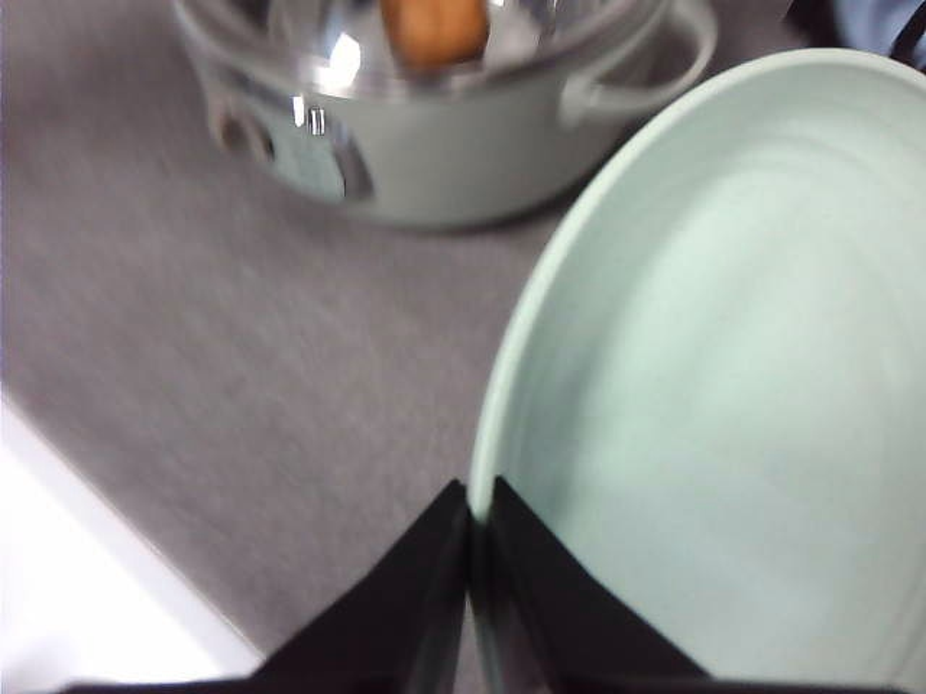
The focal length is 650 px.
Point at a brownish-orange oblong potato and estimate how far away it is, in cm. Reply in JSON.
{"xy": [431, 32], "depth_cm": 32.2}
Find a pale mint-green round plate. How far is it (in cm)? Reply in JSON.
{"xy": [705, 411], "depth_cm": 16.0}
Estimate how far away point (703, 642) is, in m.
0.163
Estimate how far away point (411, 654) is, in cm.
7.0
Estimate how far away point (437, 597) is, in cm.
8.2
